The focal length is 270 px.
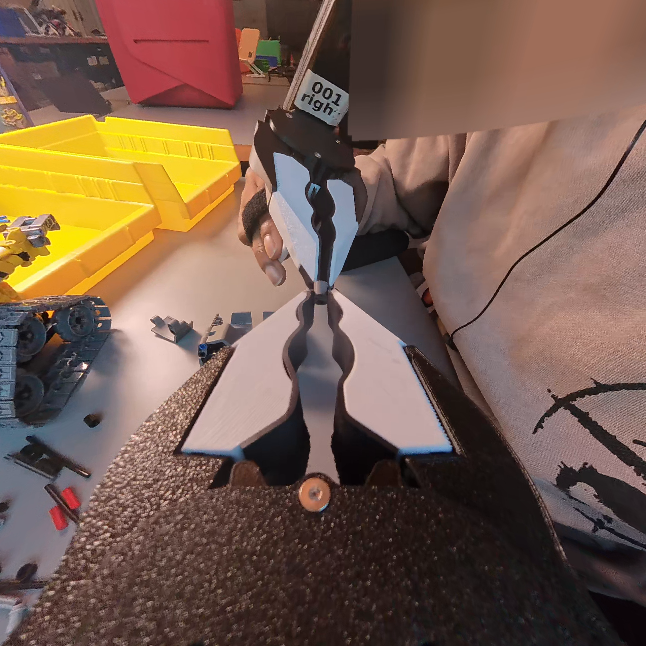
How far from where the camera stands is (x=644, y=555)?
17.6cm

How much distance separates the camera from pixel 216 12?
0.703m

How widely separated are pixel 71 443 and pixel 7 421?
4.0 centimetres

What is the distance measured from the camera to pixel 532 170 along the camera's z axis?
0.192m

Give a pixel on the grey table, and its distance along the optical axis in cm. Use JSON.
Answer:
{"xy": [168, 273], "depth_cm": 35.9}

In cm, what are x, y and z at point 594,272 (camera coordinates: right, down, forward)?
(15.8, -3.0, 15.7)

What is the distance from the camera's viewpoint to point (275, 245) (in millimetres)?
187

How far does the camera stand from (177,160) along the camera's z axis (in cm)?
53.6

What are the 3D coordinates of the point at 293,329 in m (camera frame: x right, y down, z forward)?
(-0.011, 0.003, 0.104)

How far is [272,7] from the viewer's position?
3.999 m

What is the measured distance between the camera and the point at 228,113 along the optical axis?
2.695ft

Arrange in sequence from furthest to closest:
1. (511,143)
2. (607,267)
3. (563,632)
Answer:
(511,143) > (607,267) > (563,632)

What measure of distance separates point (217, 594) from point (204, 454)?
0.028 meters

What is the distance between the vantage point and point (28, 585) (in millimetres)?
150

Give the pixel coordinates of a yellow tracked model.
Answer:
(41, 349)

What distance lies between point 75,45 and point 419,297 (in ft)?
13.368

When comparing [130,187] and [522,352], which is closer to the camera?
[522,352]

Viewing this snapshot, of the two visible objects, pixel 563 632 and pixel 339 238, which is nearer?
pixel 563 632

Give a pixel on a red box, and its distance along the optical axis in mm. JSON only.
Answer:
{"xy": [175, 52], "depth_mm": 732}

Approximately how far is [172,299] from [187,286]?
0.087 ft
